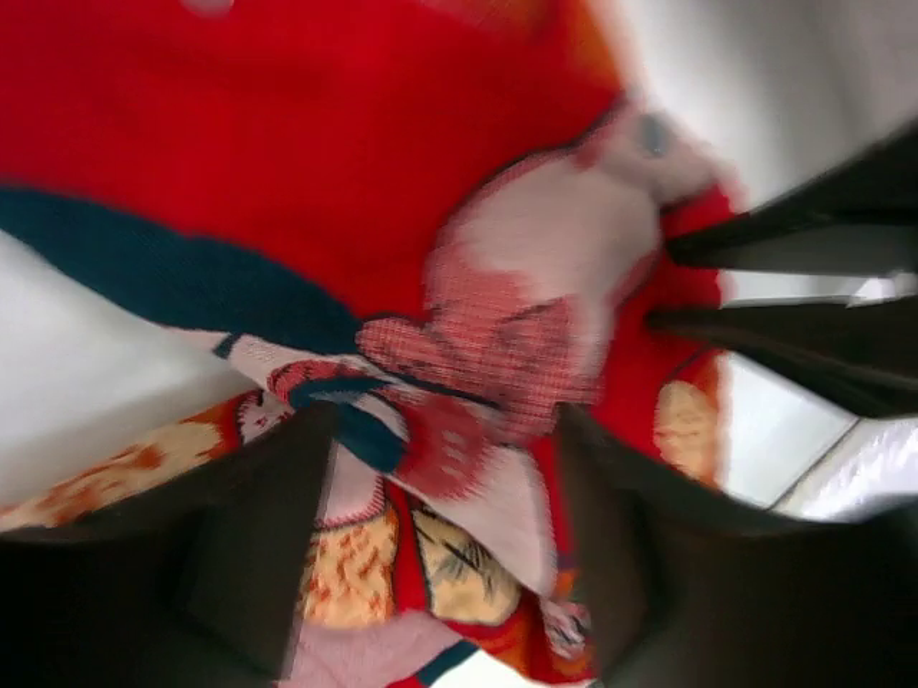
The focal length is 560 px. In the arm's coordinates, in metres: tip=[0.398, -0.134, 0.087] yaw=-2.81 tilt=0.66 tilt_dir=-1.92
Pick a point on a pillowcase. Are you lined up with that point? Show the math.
Pillowcase: at (474, 330)
Where the gripper would land if lowered straight down: (411, 381)
Offset right in the picture ≈ 0.018 m
Offset up in the picture ≈ 0.014 m
Picture right, in the arm's axes = (cos(yaw), sin(yaw)) = (cos(-2.81), sin(-2.81)) = (-0.946, -0.326)
Picture up, in the arm's axes = (-sin(yaw), cos(yaw)) = (0.326, -0.946)
Move = offset right · picture right + offset up · picture up = 0.018 · (-0.946, -0.326) + 0.014 · (0.326, -0.946) = (-0.012, -0.019) m
New position = tip + move = (0.398, -0.134) + (-0.012, -0.019) = (0.386, -0.153) m
Distance to move = √((-0.012)² + (-0.019)²) = 0.022 m
Lined up (within 0.02 m)? 0.022 ≥ 0.02, so no
